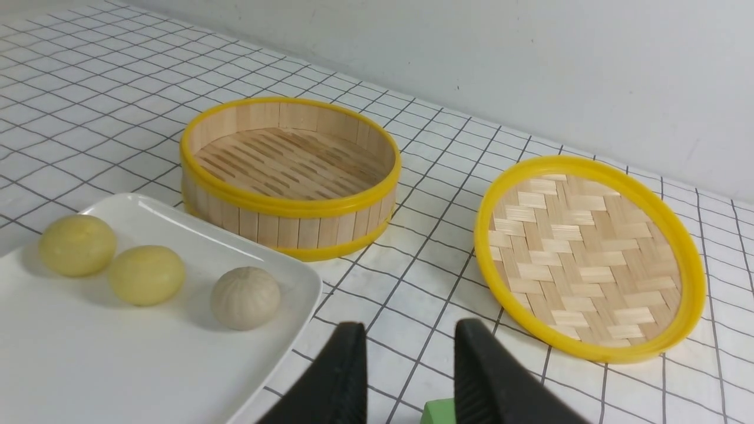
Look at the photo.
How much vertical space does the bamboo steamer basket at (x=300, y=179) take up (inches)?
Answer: The bamboo steamer basket at (x=300, y=179) rises 2.5 inches from the tabletop.
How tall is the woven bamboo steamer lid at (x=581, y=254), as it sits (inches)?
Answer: In this pose, the height of the woven bamboo steamer lid at (x=581, y=254) is 3.0 inches.
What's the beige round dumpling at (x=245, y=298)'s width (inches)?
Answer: The beige round dumpling at (x=245, y=298) has a width of 2.0 inches.
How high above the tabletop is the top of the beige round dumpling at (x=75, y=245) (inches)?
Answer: Measured up from the tabletop, the highest point of the beige round dumpling at (x=75, y=245) is at 1.8 inches.
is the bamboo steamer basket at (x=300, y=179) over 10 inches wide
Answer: no
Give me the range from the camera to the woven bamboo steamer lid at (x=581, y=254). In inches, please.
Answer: From the viewpoint of this photo, the woven bamboo steamer lid at (x=581, y=254) is 20.5 inches away.
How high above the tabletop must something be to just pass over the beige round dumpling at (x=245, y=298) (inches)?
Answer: Measured up from the tabletop, the highest point of the beige round dumpling at (x=245, y=298) is at 1.7 inches.
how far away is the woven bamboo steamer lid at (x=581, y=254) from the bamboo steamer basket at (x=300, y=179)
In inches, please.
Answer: Going straight from the bamboo steamer basket at (x=300, y=179) to the woven bamboo steamer lid at (x=581, y=254) covers 11.5 inches.
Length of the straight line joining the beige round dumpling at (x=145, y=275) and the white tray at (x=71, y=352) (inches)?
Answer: The Euclidean distance from the beige round dumpling at (x=145, y=275) to the white tray at (x=71, y=352) measures 2.7 inches.
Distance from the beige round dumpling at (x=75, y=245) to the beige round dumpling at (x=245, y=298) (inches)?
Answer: The estimated distance from the beige round dumpling at (x=75, y=245) to the beige round dumpling at (x=245, y=298) is 5.6 inches.
